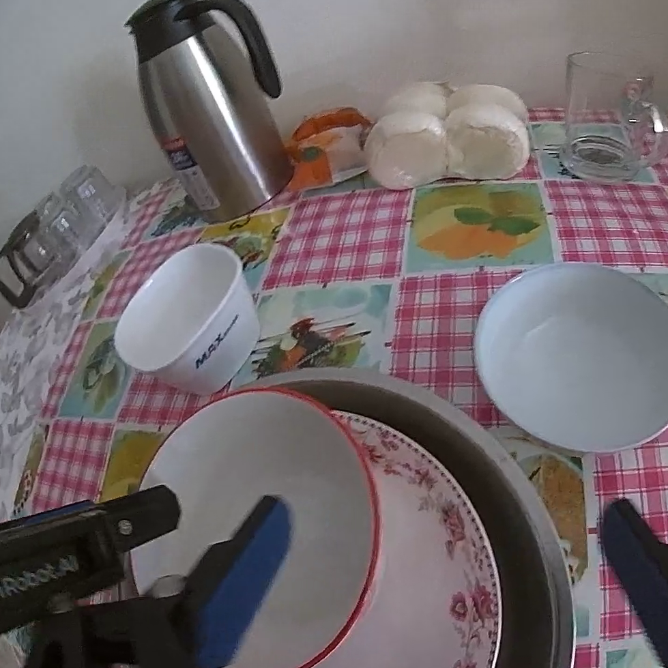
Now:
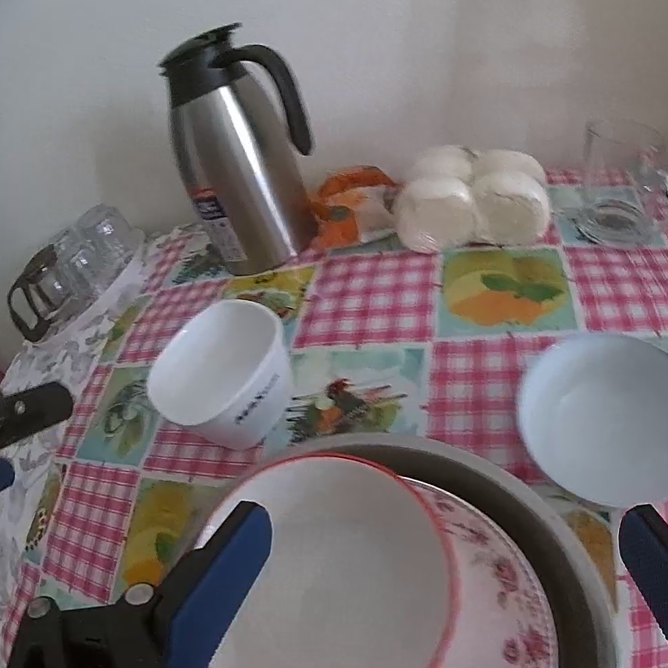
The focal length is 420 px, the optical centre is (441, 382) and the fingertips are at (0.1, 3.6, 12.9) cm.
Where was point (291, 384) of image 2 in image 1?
[256, 325]
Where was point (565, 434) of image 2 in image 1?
[531, 370]
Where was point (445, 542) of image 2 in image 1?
[370, 476]
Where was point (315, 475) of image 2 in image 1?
[247, 411]
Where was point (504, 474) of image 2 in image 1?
[454, 411]
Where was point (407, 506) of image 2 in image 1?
[334, 440]
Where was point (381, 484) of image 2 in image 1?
[311, 418]
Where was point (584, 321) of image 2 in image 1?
[561, 255]
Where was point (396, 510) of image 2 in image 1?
[324, 444]
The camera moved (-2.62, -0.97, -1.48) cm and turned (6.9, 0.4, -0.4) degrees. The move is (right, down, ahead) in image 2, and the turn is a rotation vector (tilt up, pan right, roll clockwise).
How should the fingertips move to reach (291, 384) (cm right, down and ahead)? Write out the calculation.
Same point in image 1: (256, 325)
Lens distortion: too large to triangulate
Estimated depth ≈ 31.6 cm
Right of the camera ≈ -11.8 cm
Down from the camera ≈ 0.2 cm
From the fingertips = (right, down, depth) − fingertips = (-11.8, 0.2, 31.6) − (0.1, 3.6, 12.9) = (-11.9, -3.4, 18.7) cm
If I closed now, would that point be between the fingertips? no
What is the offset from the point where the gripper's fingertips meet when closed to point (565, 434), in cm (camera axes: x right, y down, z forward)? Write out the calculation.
Same point in image 1: (531, 370)
Lens distortion: too large to triangulate
Estimated depth ≈ 24.2 cm
Right of the camera ≈ 7.5 cm
Down from the camera ≈ 3.1 cm
From the fingertips = (right, down, depth) − fingertips = (7.5, 3.1, 24.2) − (0.1, 3.6, 12.9) = (7.4, -0.5, 11.3) cm
If I closed now, would that point be between the fingertips? no
